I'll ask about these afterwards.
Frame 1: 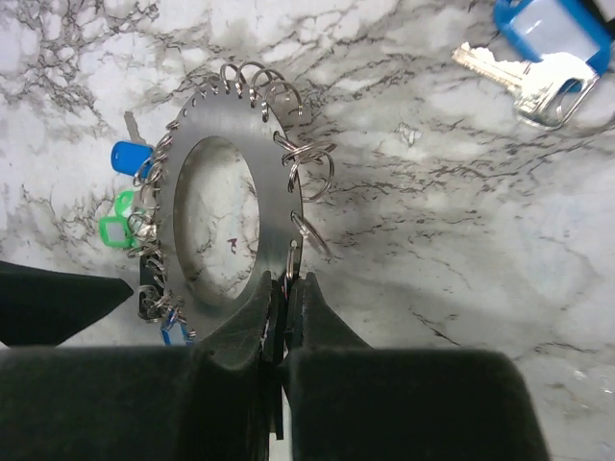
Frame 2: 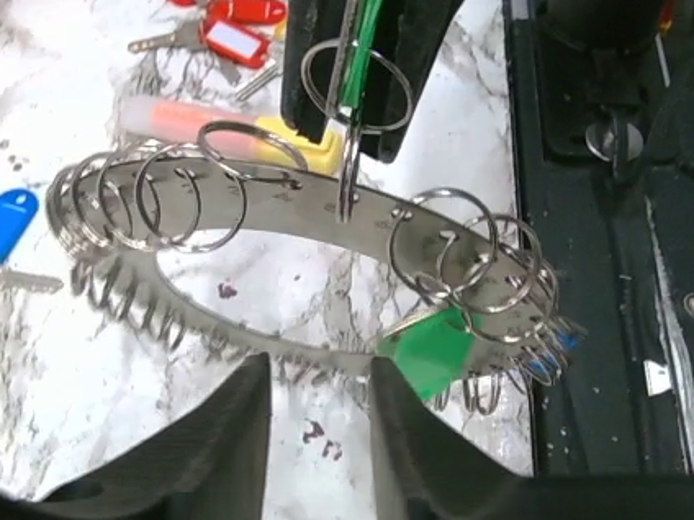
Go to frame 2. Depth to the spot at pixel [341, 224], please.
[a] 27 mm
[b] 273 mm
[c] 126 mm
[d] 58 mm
[c]
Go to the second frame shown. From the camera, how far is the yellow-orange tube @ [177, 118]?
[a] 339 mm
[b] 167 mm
[a]
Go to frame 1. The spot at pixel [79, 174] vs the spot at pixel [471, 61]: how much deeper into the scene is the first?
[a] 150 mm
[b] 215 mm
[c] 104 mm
[a]
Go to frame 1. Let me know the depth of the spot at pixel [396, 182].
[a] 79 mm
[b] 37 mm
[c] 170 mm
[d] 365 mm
[c]
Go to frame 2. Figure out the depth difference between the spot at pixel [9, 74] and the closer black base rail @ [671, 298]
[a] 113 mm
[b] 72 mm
[b]
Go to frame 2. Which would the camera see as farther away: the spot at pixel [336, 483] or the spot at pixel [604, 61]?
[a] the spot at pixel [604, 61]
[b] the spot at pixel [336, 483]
[a]
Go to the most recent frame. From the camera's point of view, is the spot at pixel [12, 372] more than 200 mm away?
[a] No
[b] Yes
[b]
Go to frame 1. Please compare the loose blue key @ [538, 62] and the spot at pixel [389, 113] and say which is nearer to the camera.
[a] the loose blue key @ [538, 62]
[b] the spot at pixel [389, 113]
[a]
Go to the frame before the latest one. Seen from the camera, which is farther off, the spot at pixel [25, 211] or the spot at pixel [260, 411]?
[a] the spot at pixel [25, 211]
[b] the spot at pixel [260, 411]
[a]
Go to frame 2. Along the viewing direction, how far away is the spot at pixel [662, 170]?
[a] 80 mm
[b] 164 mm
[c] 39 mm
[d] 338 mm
[d]
